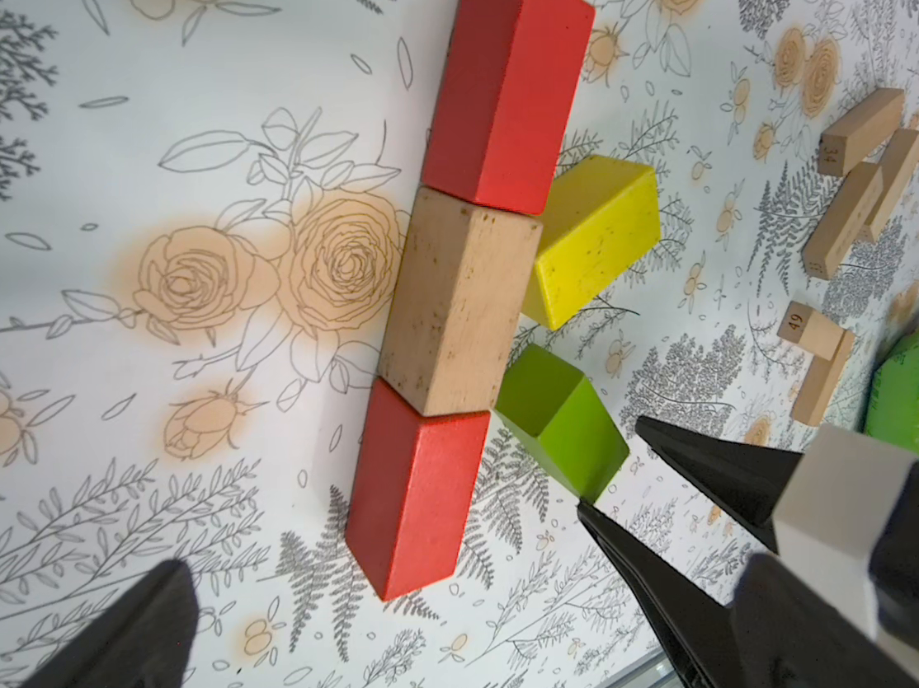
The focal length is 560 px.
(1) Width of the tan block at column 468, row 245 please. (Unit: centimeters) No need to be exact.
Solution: about 4cm
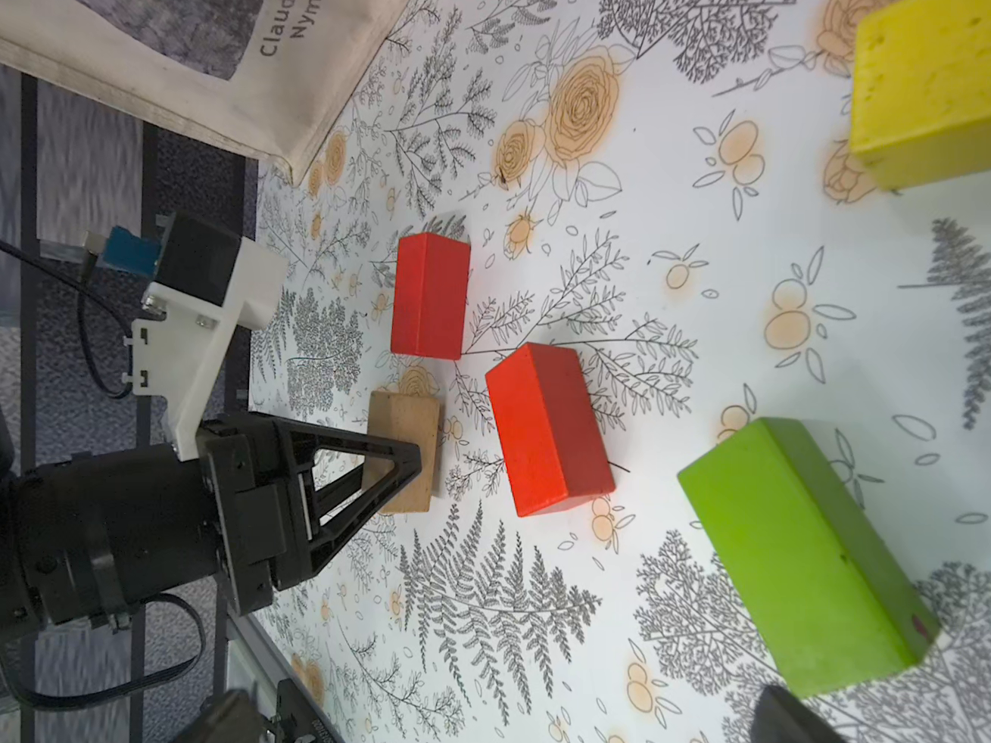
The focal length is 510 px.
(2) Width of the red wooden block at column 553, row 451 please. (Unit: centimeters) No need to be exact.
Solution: about 4cm
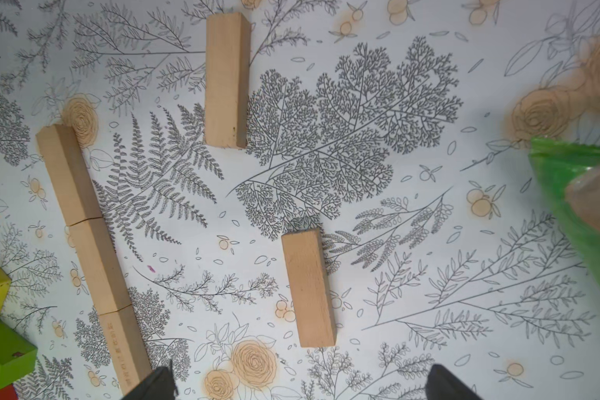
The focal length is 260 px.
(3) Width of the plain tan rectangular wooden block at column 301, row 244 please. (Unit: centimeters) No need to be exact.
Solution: about 3cm
